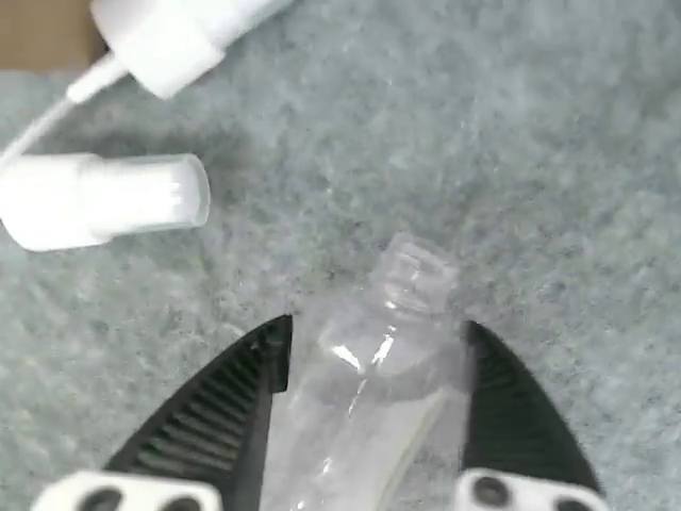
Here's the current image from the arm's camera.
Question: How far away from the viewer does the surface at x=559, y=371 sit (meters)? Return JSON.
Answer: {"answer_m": 0.153}

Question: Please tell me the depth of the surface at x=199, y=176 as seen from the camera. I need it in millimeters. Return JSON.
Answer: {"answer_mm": 118}

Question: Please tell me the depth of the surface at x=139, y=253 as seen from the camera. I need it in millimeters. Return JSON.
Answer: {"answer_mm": 132}

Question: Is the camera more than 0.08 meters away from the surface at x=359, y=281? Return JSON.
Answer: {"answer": true}

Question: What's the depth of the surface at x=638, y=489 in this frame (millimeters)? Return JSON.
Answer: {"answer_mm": 173}

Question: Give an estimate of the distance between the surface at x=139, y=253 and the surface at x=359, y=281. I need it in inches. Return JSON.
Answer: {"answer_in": 2.4}

